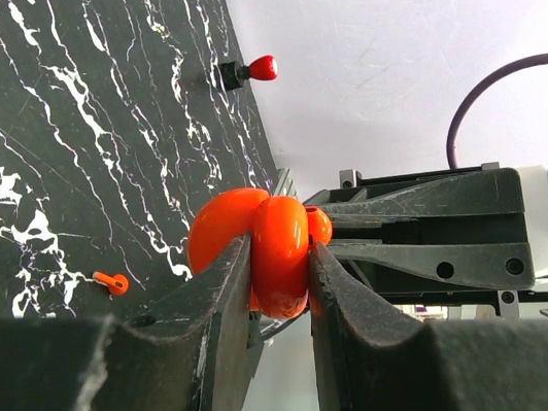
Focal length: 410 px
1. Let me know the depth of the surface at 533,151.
696 mm
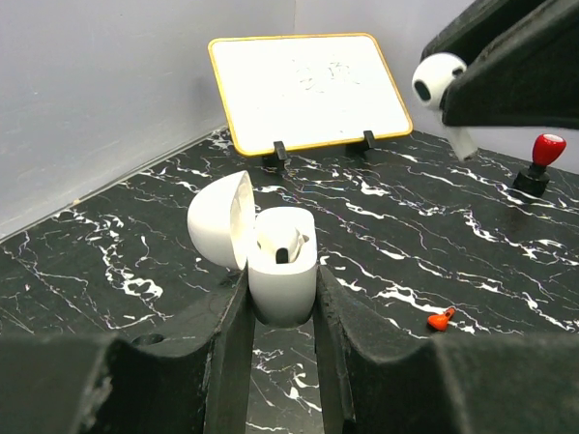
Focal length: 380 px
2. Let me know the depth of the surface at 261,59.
599 mm
